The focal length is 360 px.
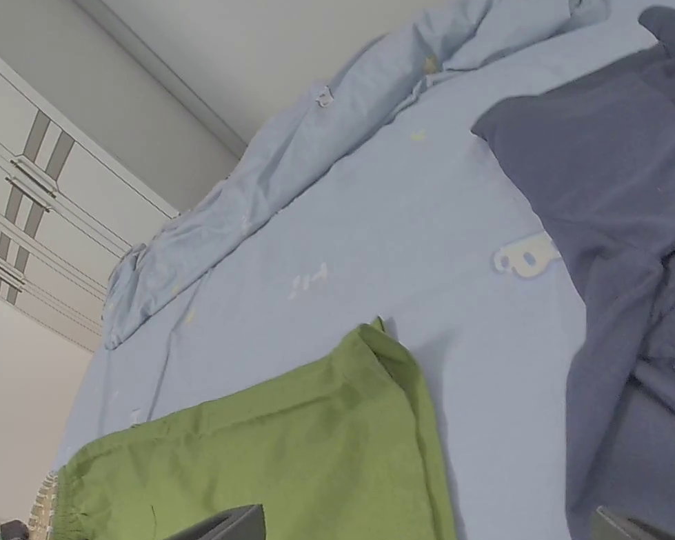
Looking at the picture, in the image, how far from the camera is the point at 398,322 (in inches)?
9.60

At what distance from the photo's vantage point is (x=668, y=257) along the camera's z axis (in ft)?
0.41

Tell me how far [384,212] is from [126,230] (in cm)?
138.0

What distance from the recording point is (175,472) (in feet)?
0.99

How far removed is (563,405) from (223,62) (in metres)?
1.66

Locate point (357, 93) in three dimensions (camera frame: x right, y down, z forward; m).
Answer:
(0.022, -0.272, 0.539)

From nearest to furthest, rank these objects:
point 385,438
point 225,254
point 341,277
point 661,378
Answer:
point 661,378, point 385,438, point 341,277, point 225,254

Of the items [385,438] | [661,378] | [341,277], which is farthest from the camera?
[341,277]

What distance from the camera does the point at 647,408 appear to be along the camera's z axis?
102 mm

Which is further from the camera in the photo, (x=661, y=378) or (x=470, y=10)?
(x=470, y=10)

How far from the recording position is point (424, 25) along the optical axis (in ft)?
1.63

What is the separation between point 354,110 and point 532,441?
0.52 meters

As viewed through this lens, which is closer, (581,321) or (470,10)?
(581,321)

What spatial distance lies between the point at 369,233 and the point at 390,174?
0.10 metres

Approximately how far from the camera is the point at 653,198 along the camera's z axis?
0.14m

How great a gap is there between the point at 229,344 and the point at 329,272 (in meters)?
0.15

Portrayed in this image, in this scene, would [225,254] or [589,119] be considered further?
[225,254]

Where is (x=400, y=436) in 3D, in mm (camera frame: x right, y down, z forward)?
(33, 91, 180)

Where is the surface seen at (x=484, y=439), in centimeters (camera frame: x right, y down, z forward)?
(7.0, 8.2, 15.0)

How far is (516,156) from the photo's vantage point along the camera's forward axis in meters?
0.24

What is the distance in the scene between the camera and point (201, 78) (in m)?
1.45

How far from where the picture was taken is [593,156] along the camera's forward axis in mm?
189

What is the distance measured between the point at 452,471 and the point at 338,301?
7.20 inches
